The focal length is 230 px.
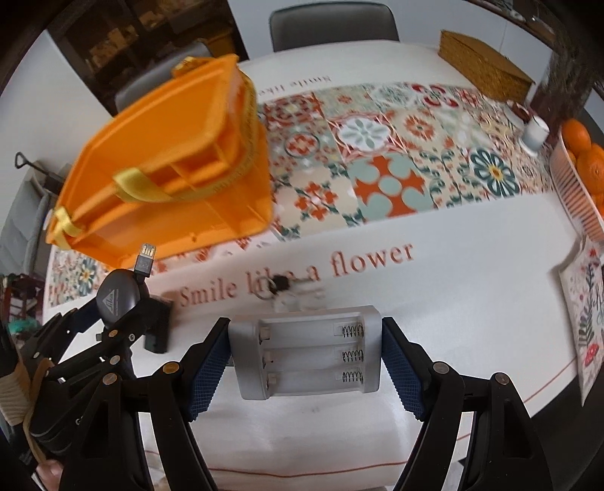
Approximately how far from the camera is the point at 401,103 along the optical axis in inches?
12.23

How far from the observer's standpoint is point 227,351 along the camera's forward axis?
10.3 centimetres

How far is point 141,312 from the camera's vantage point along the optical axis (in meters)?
0.131

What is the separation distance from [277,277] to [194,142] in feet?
0.506

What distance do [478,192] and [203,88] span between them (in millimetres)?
386

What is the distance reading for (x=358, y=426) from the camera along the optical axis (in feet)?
0.604

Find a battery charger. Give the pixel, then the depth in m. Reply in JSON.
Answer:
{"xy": [305, 357], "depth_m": 0.110}

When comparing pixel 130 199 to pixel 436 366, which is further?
pixel 130 199

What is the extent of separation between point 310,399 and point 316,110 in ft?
1.330

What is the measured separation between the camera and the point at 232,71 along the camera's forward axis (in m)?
0.168

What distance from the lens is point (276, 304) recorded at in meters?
0.212

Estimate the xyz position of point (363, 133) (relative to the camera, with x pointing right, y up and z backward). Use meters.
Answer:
(0.084, 0.184, -0.296)

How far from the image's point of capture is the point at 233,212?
231mm

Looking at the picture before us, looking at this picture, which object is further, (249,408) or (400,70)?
(400,70)

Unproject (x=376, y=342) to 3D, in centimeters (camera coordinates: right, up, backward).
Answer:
(3.5, -4.0, -10.5)

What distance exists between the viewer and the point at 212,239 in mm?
256

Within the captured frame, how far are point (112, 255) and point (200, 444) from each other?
28.8cm

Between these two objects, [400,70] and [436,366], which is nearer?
[436,366]

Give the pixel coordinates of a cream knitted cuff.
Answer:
(14, 396)
